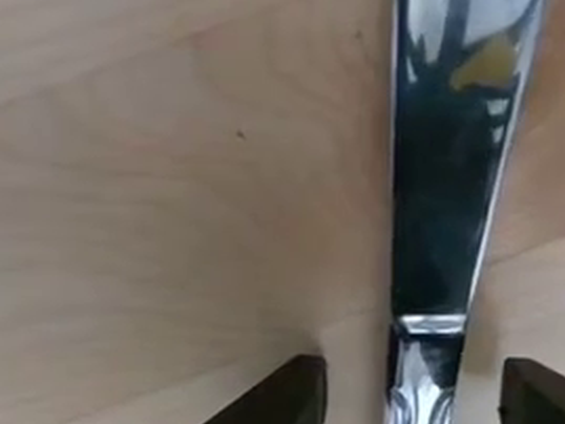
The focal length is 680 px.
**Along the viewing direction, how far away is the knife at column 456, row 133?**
85 millimetres

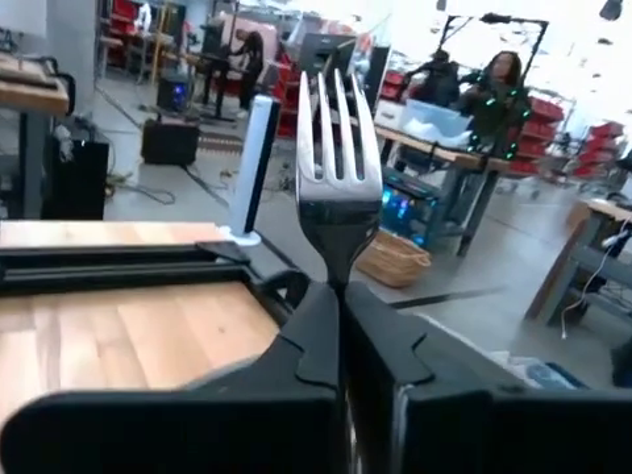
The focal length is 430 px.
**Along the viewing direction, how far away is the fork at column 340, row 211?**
105 millimetres

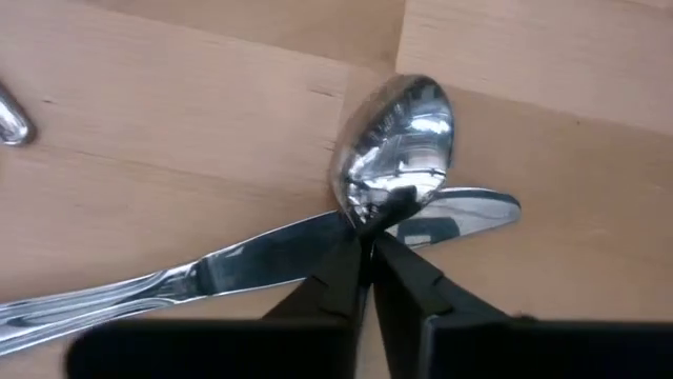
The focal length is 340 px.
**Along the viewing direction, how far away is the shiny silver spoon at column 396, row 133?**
93 millimetres

